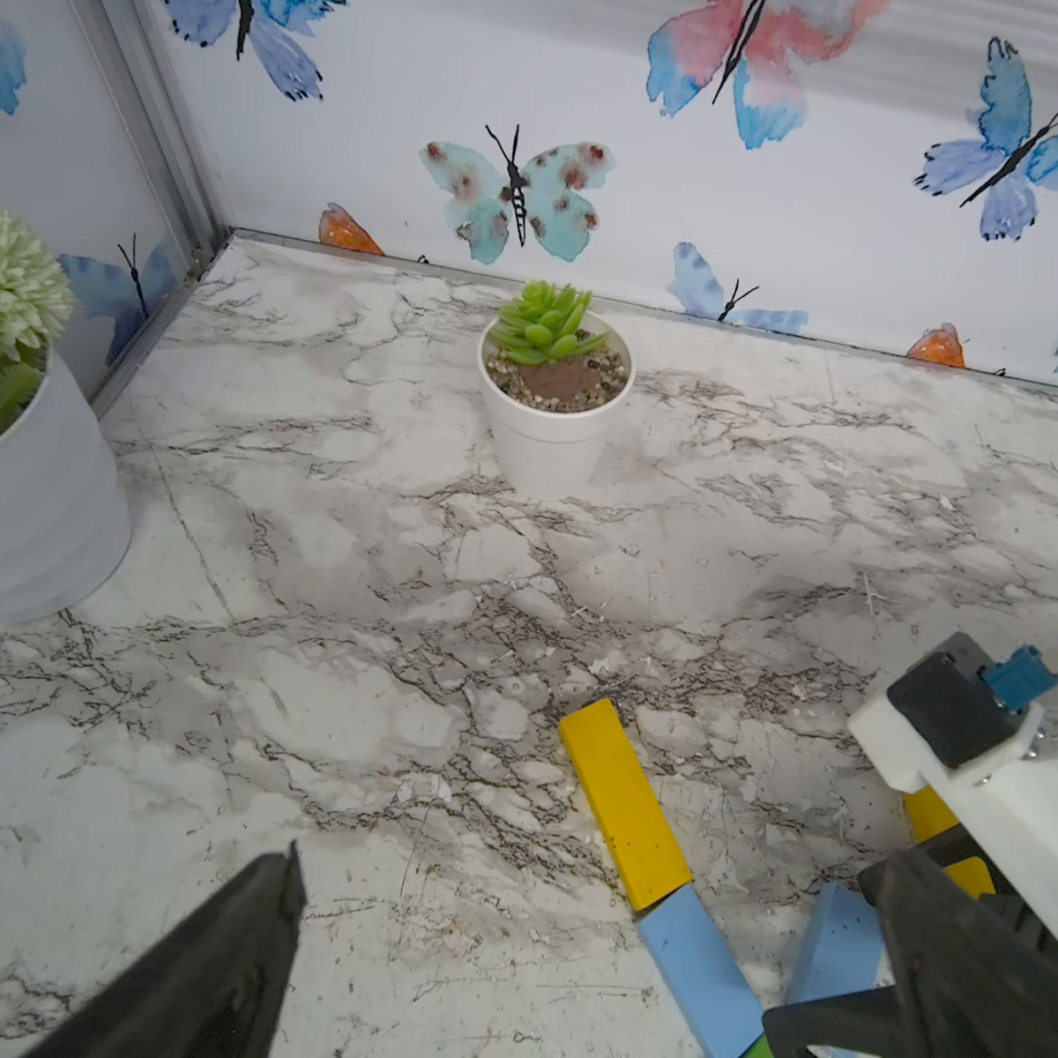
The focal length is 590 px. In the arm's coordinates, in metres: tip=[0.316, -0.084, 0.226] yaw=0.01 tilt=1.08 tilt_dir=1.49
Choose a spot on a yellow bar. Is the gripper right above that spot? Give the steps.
Yellow bar: pixel (643, 846)
Spot straight below the gripper: (501, 941)
Gap right in the picture ≈ 0.063 m
Gap up in the picture ≈ 0.036 m
Picture right, in the arm's axes = (cos(yaw), sin(yaw)) = (cos(0.01), sin(0.01)) = (1.000, 0.010)
Picture up, in the arm's axes = (-sin(yaw), cos(yaw)) = (-0.010, 1.000)
Move = gap right × picture right + gap up × picture up = 0.063 × (1.000, 0.010) + 0.036 × (-0.010, 1.000) = (0.063, 0.037) m
Target = tip + move = (0.316, -0.084) + (0.063, 0.037) = (0.379, -0.047) m
Length of the move = √(0.063² + 0.037²) = 0.073 m
Lined up (within 0.02 m)? 0.073 ≥ 0.02, so no
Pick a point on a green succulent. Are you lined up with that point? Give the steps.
Green succulent: pixel (537, 324)
Spot straight below the gripper: (501, 941)
Gap right in the picture ≈ -0.006 m, after correcting for the viewing angle (in raw pixels, the point is right of the landing spot)
Gap up in the picture ≈ 0.257 m
Picture right, in the arm's axes = (cos(yaw), sin(yaw)) = (cos(0.01), sin(0.01)) = (1.000, 0.010)
Picture up, in the arm's axes = (-sin(yaw), cos(yaw)) = (-0.010, 1.000)
Move = gap right × picture right + gap up × picture up = -0.006 × (1.000, 0.010) + 0.257 × (-0.010, 1.000) = (-0.009, 0.257) m
Target = tip + move = (0.316, -0.084) + (-0.009, 0.257) = (0.307, 0.173) m
Length of the move = √((-0.009)² + 0.257²) = 0.257 m
Lined up (within 0.02 m)? 0.257 ≥ 0.02, so no
